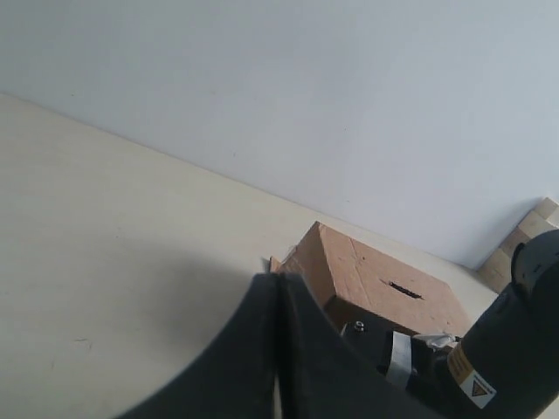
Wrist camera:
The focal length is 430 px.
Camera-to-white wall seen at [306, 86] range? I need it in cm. 68.8 cm.
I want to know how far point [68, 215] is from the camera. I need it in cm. 45.3 cm.
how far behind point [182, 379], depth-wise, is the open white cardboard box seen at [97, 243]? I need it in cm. I can't see the open white cardboard box here.
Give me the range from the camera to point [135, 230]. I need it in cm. 48.9 cm.
